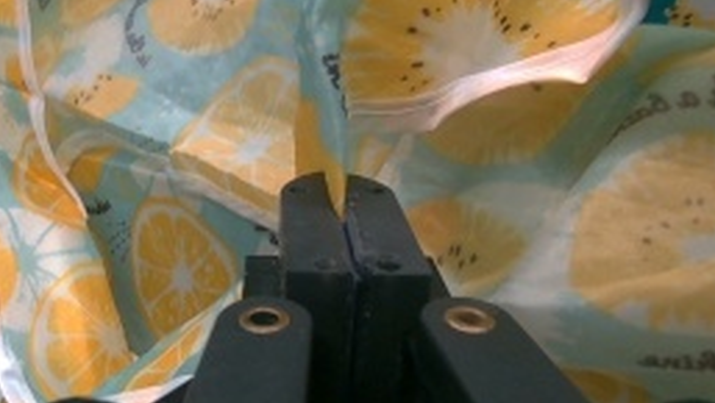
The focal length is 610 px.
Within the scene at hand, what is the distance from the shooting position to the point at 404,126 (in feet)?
0.378

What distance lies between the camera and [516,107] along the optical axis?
0.114 metres

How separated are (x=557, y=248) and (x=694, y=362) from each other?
0.025m

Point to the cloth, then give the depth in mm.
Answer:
(582,62), 103 mm

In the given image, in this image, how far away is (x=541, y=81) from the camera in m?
0.104

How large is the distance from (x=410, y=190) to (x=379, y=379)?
0.049m

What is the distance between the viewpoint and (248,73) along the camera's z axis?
0.173 metres

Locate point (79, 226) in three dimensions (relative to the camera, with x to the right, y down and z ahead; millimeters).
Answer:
(-90, 8, 185)

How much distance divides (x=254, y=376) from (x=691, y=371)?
7.1 centimetres

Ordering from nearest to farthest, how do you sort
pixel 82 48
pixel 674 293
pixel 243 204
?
pixel 674 293, pixel 243 204, pixel 82 48

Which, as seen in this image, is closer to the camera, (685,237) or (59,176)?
(685,237)

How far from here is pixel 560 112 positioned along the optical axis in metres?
0.113

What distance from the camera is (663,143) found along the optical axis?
0.105 meters

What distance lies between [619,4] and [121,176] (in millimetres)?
142

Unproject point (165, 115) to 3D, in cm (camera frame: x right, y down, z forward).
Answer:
(-5.8, -2.6, 17.7)

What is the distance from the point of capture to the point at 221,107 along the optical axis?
0.572 ft

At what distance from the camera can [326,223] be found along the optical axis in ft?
0.303

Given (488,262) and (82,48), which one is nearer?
(488,262)
